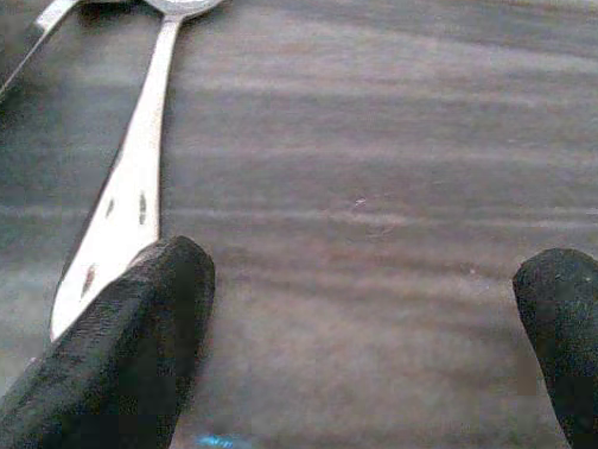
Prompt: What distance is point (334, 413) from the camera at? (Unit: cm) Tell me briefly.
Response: From where the picture was taken, point (334, 413) is about 9.0 cm away.

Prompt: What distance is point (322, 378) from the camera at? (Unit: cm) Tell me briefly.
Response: The distance from the camera to point (322, 378) is 9.3 cm.

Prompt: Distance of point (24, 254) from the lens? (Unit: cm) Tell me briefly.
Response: Point (24, 254) appears at a camera distance of 10.5 cm.

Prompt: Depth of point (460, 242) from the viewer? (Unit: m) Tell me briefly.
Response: Point (460, 242) lies at roughly 0.113 m from the camera.

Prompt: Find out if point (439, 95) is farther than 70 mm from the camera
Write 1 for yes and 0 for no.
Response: 1

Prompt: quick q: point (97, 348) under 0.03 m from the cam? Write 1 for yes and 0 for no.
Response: 0

